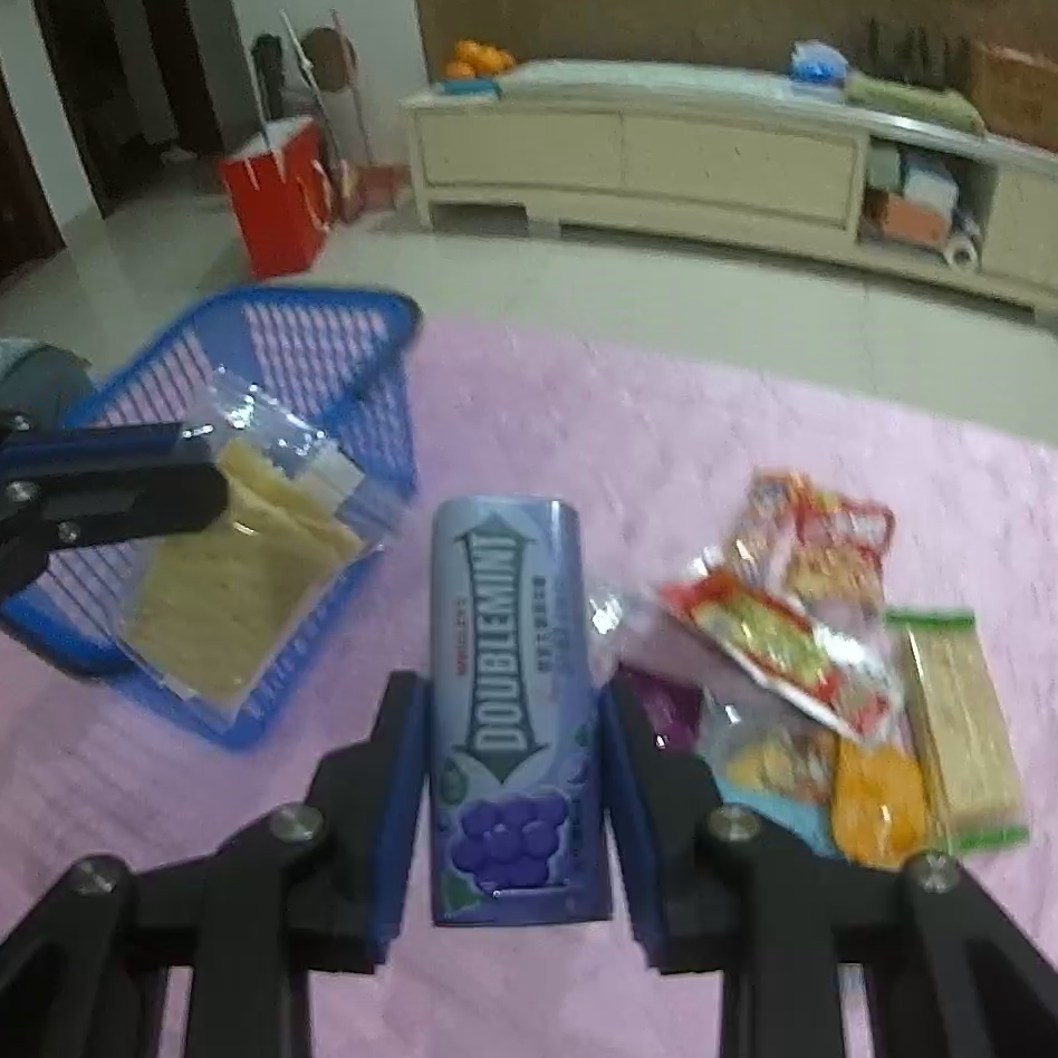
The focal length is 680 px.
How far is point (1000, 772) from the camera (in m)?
0.248
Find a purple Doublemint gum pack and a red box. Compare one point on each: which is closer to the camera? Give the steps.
Purple Doublemint gum pack: pixel (511, 775), depth ≈ 9.8 cm
Red box: pixel (276, 185), depth ≈ 147.3 cm
Comparison: 9.8 < 147.3
Answer: purple Doublemint gum pack
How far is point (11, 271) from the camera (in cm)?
229.9
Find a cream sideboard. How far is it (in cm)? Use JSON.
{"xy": [747, 170], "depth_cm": 132.5}
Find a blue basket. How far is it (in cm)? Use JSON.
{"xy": [326, 352], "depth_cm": 40.9}
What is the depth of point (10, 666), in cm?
36.2
